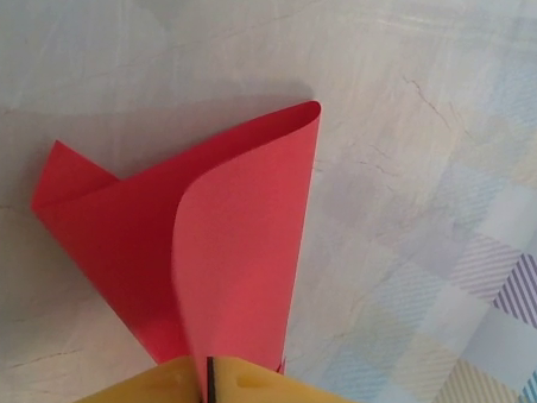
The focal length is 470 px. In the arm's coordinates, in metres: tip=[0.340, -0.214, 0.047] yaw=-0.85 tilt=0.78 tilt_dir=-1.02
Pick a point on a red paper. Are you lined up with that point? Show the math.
Red paper: pixel (188, 244)
Spot straight below the gripper: (167, 345)
Offset right in the image ≈ 0.013 m
Offset up in the image ≈ 0.018 m
Image right, in the arm's axes = (cos(yaw), sin(yaw)) = (cos(-0.85), sin(-0.85)) = (0.660, -0.751)
Image up, in the arm's axes = (-sin(yaw), cos(yaw)) = (0.751, 0.660)
Move = offset right * image right + offset up * image up = 0.013 * (0.660, -0.751) + 0.018 * (0.751, 0.660) = (0.022, 0.002) m
New position = tip + move = (0.340, -0.214) + (0.022, 0.002) = (0.362, -0.212) m
Length of the move = sqrt(0.022^2 + 0.002^2) = 0.022 m
Lined up (within 0.02 m)? 0.022 >= 0.02, so no
